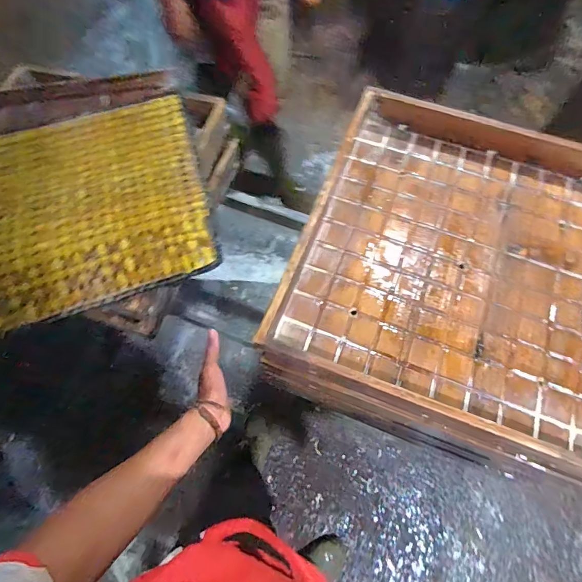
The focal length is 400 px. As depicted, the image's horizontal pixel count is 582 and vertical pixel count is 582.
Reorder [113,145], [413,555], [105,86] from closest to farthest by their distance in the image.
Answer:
1. [113,145]
2. [105,86]
3. [413,555]

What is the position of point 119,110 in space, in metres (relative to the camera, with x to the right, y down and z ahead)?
(-0.402, -0.426, 0.922)

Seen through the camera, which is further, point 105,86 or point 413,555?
point 413,555

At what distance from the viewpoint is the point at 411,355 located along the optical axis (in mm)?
645

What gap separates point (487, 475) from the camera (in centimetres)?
135.5

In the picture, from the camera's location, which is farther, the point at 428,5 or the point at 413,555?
the point at 428,5

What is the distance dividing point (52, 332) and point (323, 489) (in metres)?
1.00

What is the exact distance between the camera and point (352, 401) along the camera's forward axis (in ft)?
2.46

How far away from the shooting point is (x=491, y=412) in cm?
60.8

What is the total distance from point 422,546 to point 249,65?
170.2cm

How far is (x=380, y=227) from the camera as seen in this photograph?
0.73 metres

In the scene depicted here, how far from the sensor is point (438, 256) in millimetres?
709

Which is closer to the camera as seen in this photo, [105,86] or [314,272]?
[314,272]

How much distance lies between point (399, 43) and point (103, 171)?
190.3 centimetres

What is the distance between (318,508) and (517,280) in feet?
3.33

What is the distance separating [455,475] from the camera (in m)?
1.36

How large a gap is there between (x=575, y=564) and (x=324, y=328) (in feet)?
4.35

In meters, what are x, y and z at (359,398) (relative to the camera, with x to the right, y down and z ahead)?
(0.126, 0.197, 0.739)

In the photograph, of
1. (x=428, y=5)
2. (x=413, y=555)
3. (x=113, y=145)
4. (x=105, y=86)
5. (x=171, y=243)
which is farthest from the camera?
(x=428, y=5)

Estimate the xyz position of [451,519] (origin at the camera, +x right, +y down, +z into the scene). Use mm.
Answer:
(526, 746, 1322)

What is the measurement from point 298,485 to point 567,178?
3.842ft

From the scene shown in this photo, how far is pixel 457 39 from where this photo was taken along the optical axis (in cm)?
195.3

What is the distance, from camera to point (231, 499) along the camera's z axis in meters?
1.35
